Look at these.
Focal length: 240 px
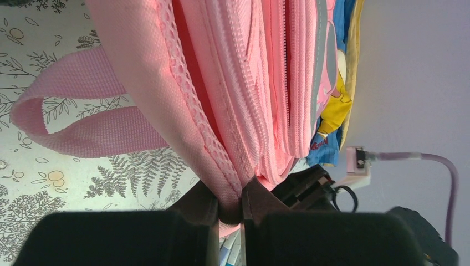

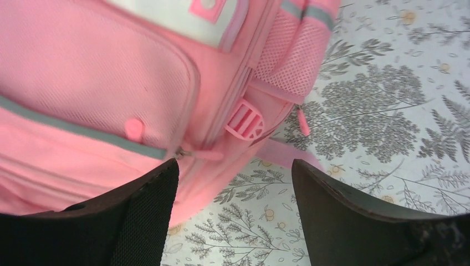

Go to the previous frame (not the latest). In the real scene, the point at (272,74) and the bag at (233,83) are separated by 1.7 inches, point to point.
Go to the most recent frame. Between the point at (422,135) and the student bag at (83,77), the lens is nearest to the student bag at (83,77).
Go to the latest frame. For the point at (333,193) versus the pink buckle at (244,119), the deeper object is the pink buckle at (244,119).
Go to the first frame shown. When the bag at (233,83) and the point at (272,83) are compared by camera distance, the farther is the point at (272,83).
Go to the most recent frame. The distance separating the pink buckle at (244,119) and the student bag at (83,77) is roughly 5.3 inches.
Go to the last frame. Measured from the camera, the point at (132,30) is 7.3 inches away.
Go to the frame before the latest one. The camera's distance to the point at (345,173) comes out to 25.5 inches.
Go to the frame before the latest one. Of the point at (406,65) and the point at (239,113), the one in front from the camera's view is the point at (239,113).
